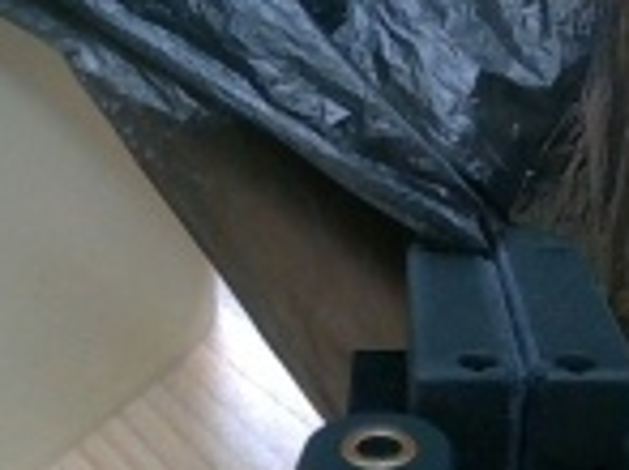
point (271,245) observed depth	4.6 inches.
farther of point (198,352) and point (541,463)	Point (198,352).
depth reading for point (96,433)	9.4 inches.
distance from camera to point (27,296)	7.5 inches.
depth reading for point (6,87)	5.9 inches.
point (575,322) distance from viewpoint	3.3 inches.
